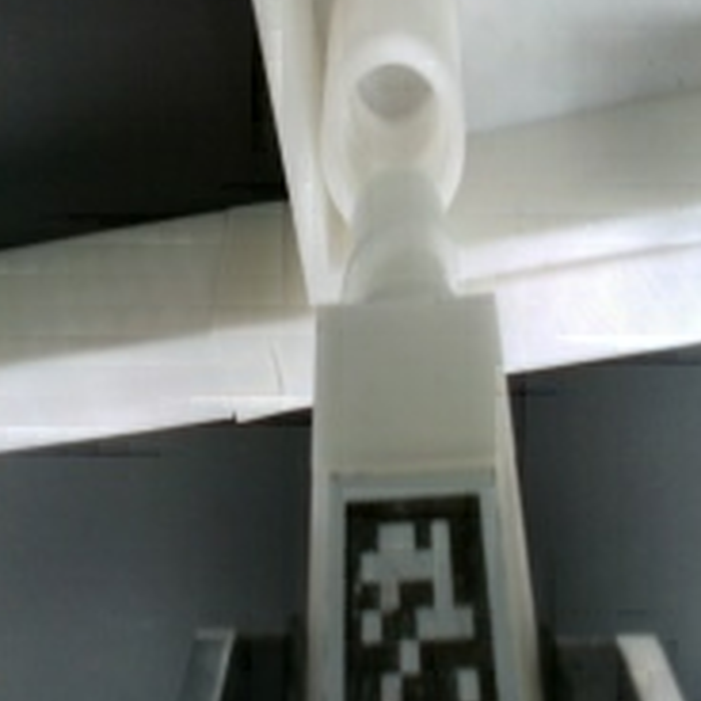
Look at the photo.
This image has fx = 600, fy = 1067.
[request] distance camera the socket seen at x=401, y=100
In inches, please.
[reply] 6.1 inches
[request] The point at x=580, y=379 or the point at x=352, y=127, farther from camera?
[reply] the point at x=580, y=379
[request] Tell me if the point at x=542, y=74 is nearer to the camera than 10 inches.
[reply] yes
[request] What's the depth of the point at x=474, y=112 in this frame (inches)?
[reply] 6.5 inches
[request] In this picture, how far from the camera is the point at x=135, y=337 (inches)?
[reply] 6.8 inches
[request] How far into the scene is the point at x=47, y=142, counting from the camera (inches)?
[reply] 7.2 inches
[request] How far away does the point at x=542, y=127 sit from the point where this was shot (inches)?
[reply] 6.4 inches
